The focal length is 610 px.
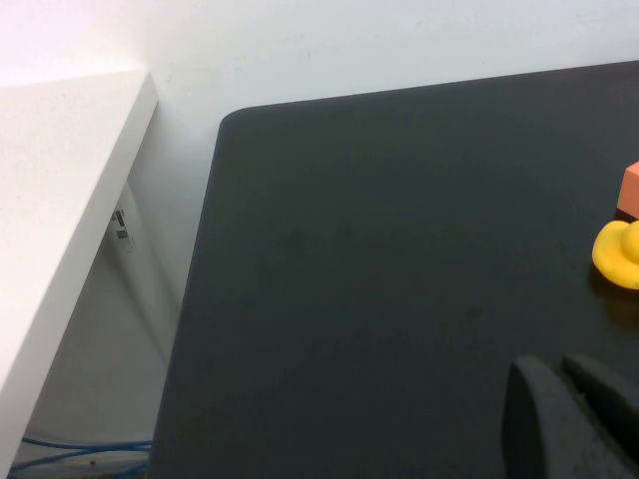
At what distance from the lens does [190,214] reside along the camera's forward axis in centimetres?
81.0

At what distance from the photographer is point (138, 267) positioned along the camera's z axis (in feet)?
2.651

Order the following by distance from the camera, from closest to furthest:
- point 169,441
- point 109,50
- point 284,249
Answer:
point 169,441
point 284,249
point 109,50

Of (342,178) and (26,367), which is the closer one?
(26,367)

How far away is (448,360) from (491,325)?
0.139ft

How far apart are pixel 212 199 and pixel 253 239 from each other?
80 millimetres

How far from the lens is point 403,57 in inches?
26.72

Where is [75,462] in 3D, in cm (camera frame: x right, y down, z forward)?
(-42.2, 37.3, 104.9)

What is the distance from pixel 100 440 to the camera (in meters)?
1.040

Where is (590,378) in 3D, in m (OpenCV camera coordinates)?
(0.045, 0.023, 0.103)

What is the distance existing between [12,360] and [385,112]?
1.431ft

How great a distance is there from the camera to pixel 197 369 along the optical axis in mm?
409

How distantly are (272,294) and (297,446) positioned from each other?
0.131 meters

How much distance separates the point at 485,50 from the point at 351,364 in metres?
0.436

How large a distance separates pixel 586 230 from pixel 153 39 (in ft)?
1.568

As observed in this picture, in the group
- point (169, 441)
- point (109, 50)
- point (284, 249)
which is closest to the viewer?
point (169, 441)

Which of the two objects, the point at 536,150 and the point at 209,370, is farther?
the point at 536,150

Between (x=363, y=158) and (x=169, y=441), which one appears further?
(x=363, y=158)

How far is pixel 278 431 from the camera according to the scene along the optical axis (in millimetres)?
365

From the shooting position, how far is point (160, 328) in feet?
2.895

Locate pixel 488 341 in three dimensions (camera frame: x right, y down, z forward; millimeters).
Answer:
(109, 63, 399)

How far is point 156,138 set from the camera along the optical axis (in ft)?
2.418

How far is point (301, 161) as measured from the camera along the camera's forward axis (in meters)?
0.600
